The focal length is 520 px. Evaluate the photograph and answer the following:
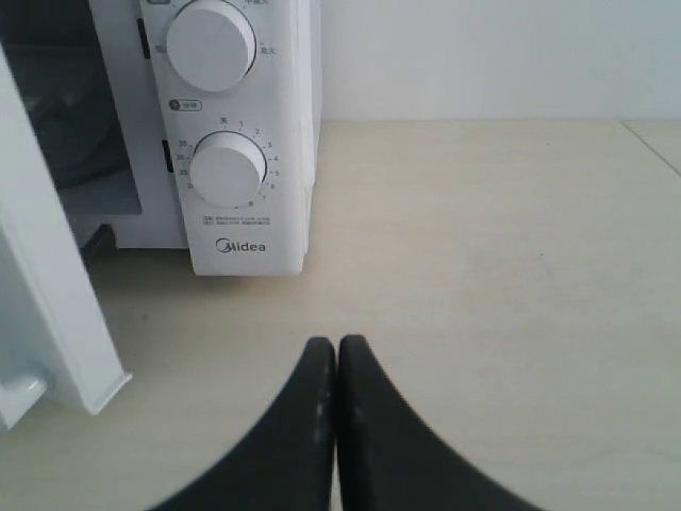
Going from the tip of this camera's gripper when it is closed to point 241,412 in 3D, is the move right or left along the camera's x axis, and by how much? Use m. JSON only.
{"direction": "left", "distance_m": 0.057}

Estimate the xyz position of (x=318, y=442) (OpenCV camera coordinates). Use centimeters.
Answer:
(-0.3, 3.0, 7.6)

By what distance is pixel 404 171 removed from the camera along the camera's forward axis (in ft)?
1.832

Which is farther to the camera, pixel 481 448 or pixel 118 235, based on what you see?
pixel 118 235

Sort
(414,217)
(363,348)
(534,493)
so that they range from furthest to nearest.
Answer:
(414,217), (534,493), (363,348)

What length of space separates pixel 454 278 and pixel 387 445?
346mm

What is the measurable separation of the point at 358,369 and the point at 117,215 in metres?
0.342

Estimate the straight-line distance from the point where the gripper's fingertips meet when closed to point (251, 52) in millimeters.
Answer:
211

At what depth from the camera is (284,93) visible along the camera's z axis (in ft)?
1.001

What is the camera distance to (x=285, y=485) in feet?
0.209

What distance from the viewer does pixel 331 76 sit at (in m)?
0.637

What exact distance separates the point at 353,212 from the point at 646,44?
0.412m

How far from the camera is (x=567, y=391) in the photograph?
32.1cm

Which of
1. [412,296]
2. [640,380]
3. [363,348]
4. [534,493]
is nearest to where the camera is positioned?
[363,348]

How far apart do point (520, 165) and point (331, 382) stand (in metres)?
0.522

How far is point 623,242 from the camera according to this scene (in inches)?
17.62

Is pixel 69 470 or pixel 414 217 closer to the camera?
pixel 69 470

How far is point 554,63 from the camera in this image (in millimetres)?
626

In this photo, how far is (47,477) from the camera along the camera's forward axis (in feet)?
0.908

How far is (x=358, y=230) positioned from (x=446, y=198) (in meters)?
0.104

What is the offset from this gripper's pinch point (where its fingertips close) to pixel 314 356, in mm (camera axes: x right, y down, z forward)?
(-4, -8, -16)

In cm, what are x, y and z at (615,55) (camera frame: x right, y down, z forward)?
(32.3, -20.8, 62.0)

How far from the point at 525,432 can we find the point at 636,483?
0.189 feet

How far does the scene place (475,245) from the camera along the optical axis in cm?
44.7

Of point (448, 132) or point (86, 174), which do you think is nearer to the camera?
point (86, 174)

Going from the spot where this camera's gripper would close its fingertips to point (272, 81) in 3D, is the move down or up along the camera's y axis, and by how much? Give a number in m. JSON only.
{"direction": "up", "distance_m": 0.119}

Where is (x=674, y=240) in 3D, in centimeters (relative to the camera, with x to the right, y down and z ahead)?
(28.4, 0.6, 44.9)
